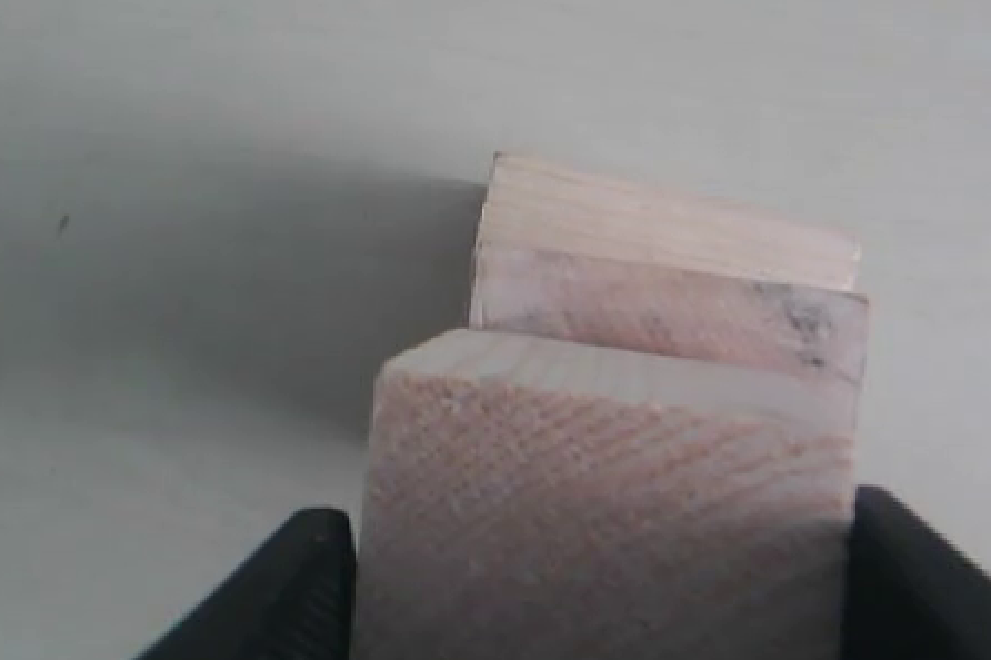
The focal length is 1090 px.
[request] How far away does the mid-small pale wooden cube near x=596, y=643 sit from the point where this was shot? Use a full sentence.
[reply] The mid-small pale wooden cube near x=596, y=643 is at a depth of 0.106m.
